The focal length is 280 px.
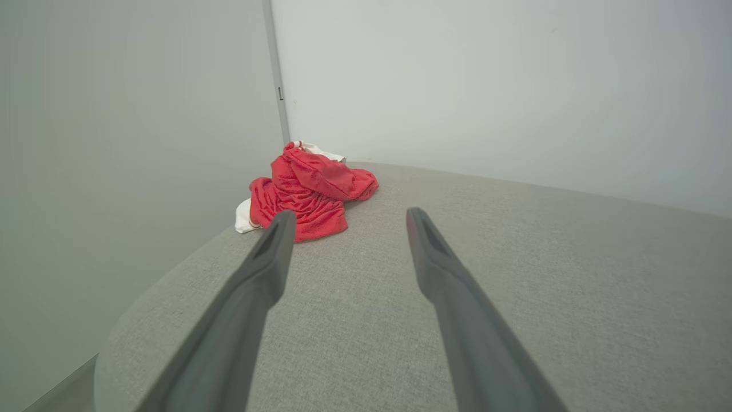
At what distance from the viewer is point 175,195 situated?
576mm

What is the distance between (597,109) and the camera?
54.3 centimetres

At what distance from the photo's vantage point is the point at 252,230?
1.246ft

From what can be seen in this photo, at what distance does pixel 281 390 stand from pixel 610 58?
720mm

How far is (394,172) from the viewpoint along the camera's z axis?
53.5cm

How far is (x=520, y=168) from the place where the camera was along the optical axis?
0.649 metres

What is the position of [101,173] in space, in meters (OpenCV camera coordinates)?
(-0.436, -0.038, 0.445)

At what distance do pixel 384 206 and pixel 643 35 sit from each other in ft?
1.824

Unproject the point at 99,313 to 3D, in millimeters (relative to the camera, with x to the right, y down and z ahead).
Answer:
(-477, 209, 476)

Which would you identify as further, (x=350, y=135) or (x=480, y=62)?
(x=350, y=135)

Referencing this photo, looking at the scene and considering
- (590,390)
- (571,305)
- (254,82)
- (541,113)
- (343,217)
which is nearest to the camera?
(590,390)

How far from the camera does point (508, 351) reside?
0.056 meters

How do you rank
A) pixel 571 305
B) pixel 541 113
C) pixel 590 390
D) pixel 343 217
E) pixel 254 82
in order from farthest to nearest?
1. pixel 254 82
2. pixel 541 113
3. pixel 343 217
4. pixel 571 305
5. pixel 590 390

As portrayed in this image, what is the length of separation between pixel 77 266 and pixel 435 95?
0.752 m

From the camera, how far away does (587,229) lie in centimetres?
33.3

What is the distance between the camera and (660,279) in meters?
0.256

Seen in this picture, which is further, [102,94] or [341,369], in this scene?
[102,94]

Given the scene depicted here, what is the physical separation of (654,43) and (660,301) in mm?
499

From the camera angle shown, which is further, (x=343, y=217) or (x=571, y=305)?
(x=343, y=217)

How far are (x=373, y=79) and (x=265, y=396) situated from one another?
2.152 ft

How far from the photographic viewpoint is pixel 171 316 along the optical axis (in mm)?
269

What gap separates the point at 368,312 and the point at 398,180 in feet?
0.916

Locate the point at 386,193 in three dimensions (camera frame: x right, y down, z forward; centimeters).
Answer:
(3.2, -0.5, 45.5)
